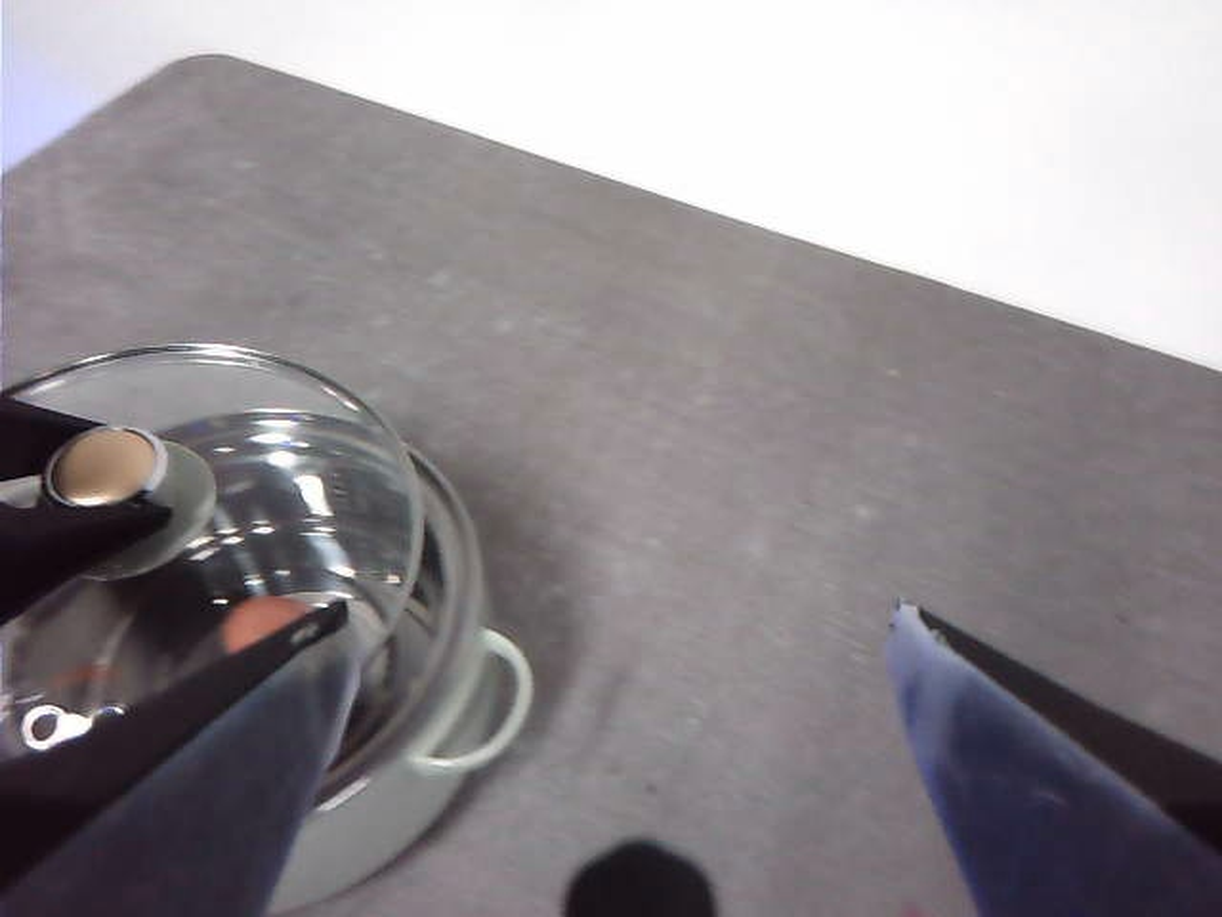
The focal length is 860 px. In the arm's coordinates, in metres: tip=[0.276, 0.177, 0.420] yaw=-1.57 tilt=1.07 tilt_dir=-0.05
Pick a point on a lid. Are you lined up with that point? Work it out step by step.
Lid: pixel (291, 486)
Spot straight below the gripper: below the image
Error right in the image ~ -0.161 m
Error up in the image ~ 0.231 m
Image right, in the arm's axes = (cos(yaw), sin(yaw)) = (cos(-1.57), sin(-1.57)) = (0.001, -1.000)
Image up, in the arm's axes = (-sin(yaw), cos(yaw)) = (1.000, 0.001)
Move = error right * image right + error up * image up = -0.161 * (0.001, -1.000) + 0.231 * (1.000, 0.001) = (0.231, 0.161) m
New position = tip + move = (0.276, 0.177) + (0.231, 0.161) = (0.507, 0.338) m
Distance to move = sqrt(0.231**2 + 0.161**2) = 0.282 m
Lined up (within 0.02 m)? 0.282 >= 0.02, so no
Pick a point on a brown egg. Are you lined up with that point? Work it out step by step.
Brown egg: pixel (260, 616)
Spot straight below the gripper: below the image
Error right in the image ~ -0.164 m
Error up in the image ~ 0.163 m
Image right, in the arm's axes = (cos(yaw), sin(yaw)) = (cos(-1.57), sin(-1.57)) = (0.001, -1.000)
Image up, in the arm's axes = (-sin(yaw), cos(yaw)) = (1.000, 0.001)
Move = error right * image right + error up * image up = -0.164 * (0.001, -1.000) + 0.163 * (1.000, 0.001) = (0.163, 0.164) m
New position = tip + move = (0.276, 0.177) + (0.163, 0.164) = (0.439, 0.341) m
Distance to move = sqrt(0.163**2 + 0.164**2) = 0.231 m
Lined up (within 0.02 m)? 0.231 >= 0.02, so no
